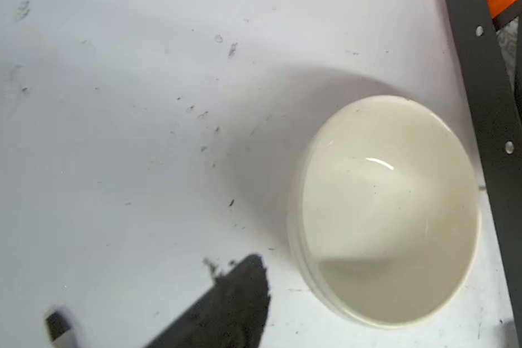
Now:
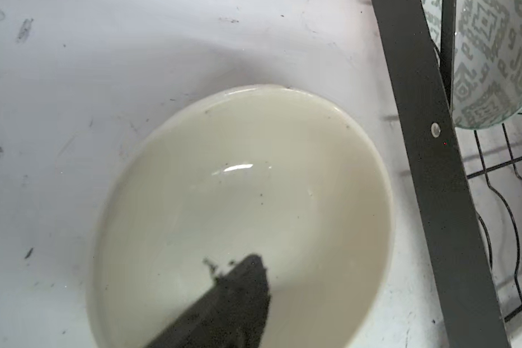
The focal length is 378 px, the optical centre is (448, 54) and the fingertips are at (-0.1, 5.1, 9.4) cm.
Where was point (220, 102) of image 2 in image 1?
[366, 104]
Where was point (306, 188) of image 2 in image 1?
[413, 182]
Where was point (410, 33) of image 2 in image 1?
[490, 68]
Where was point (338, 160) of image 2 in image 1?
[438, 161]
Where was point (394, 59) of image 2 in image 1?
[474, 89]
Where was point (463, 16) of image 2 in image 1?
out of view
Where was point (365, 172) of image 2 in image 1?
[458, 172]
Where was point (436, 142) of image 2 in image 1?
[510, 157]
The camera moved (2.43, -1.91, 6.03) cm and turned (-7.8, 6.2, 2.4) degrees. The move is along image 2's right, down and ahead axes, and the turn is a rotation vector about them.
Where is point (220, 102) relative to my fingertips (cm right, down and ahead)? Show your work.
Match in image 1: (366, 104)
Lens distortion: small
With the camera's turn undone = (366, 104) rotated by (7.8, -6.2, -2.4) degrees = (324, 57)
Shift in x = 324 − 220 = 104 px
Pixels from centre = 324 − 448 = -124 px
Depth = (focal length × move right − pixels from centre × move ahead) / shift = (378 × 2.43 − (-124) × 6.03) / 104 = (918.54 − (-747.72)) / 104 = 1666.26 / 104 = 16.0 cm
Right of the camera = (x − centre x) × depth / focal length = (220 − 448) × 16.0 / 378 = -9.7 cm
Down from the camera = (y − centre y) × depth / focal length = (102 − 54) × 16.0 / 378 = 2.0 cm
From the fingertips = (right, down, depth) − fingertips = (-9.7, 2.0, 16.0) − (-0.1, 5.1, 9.4) = (-9.6, -3.1, 6.6) cm
Would the fingertips close on that exact spot? no
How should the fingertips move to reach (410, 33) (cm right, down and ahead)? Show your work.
Match in image 1: (490, 68)
Lens distortion: small
With the camera's turn undone = (490, 68) rotated by (7.8, -6.2, -2.4) degrees = (448, 16)
Shift in x = 448 − 410 = 38 px
Pixels from centre = 448 − 448 = 0 px
Depth = (focal length × move right − pixels from centre × move ahead) / shift = (378 × 2.43 − 0 × 6.03) / 38 = (918.54 − 0) / 38 = 918.54 / 38 = 24.2 cm
Right of the camera = (x − centre x) × depth / focal length = (410 − 448) × 24.2 / 378 = -2.4 cm
Down from the camera = (y − centre y) × depth / focal length = (33 − 54) × 24.2 / 378 = -1.3 cm
From the fingertips = (right, down, depth) − fingertips = (-2.4, -1.3, 24.2) − (-0.1, 5.1, 9.4) = (-2.3, -6.4, 14.8) cm
Would the fingertips close on that exact spot? no
